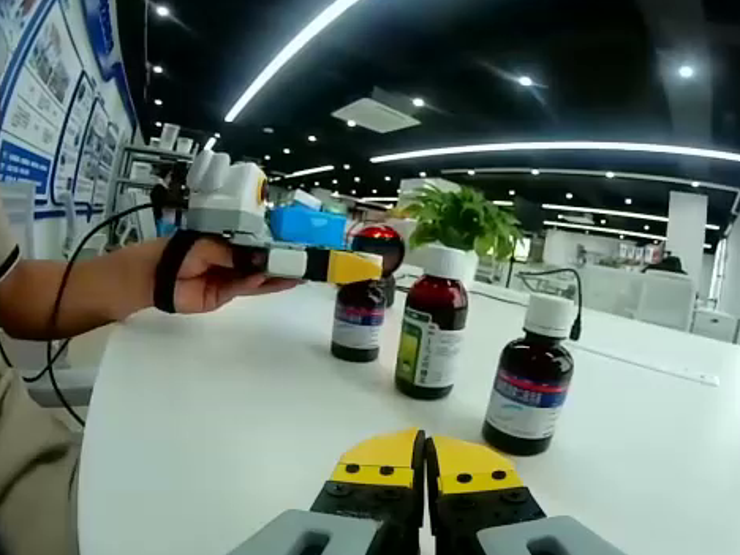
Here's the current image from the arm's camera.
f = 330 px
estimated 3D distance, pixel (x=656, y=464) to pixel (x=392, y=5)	320.8 cm
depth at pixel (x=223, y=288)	28.4 cm
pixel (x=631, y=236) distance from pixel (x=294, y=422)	548.1 cm
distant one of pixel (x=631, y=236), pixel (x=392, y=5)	pixel (x=631, y=236)
